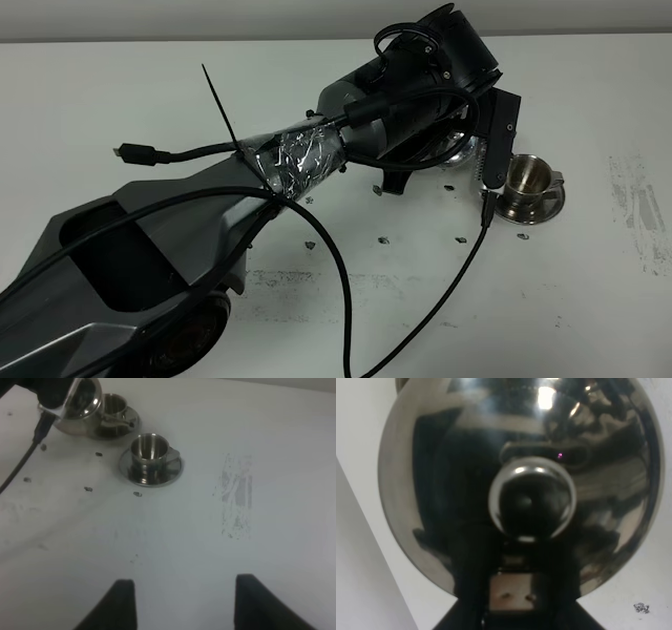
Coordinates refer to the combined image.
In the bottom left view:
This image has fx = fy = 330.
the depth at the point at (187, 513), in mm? About 460 millimeters.
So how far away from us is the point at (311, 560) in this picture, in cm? About 42.1 centimeters.
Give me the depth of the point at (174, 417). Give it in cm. About 60.2 centimeters.
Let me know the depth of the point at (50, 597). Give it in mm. About 372 millimeters.
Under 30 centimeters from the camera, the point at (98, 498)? No.
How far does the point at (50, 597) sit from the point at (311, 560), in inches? About 12.4 inches.
